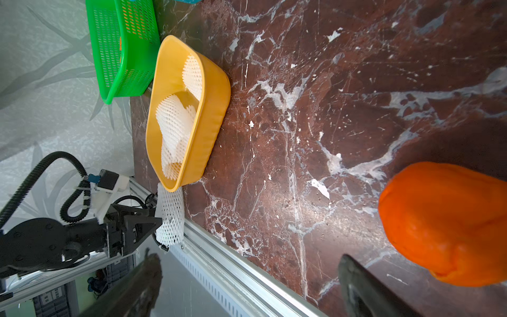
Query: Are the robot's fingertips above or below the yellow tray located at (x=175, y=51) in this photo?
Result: The robot's fingertips appear below the yellow tray located at (x=175, y=51) in the photo.
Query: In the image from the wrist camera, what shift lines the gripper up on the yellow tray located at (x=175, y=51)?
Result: Just 12.8 cm to the left and 10.7 cm up.
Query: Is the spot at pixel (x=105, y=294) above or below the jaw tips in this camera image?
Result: In the camera image, the spot at pixel (x=105, y=294) is below the jaw tips.
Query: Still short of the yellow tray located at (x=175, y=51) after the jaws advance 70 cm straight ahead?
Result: no
